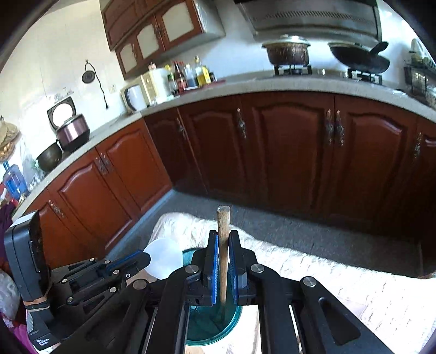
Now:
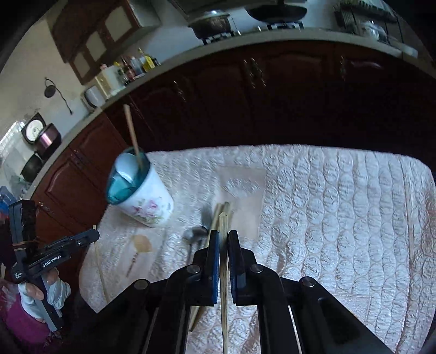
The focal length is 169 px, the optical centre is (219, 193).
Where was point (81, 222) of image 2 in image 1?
[94, 235]
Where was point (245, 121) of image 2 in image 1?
[307, 179]
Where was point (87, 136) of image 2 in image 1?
[118, 141]
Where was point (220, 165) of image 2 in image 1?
hidden
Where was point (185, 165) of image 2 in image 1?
hidden
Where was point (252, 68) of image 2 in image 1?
[335, 122]
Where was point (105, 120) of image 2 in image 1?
[142, 128]
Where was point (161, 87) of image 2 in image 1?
[219, 111]
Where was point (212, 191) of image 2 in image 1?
hidden
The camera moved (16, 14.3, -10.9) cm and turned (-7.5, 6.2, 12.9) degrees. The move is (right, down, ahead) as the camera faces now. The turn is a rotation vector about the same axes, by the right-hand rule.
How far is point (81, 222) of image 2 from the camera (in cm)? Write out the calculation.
In image 1: (94, 235)
Lens distortion: too large to triangulate
Depth by eye ≈ 96.1 cm
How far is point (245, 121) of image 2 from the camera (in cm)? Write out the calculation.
In image 1: (307, 179)
Lens distortion: too large to triangulate
Depth by eye ≈ 85.6 cm
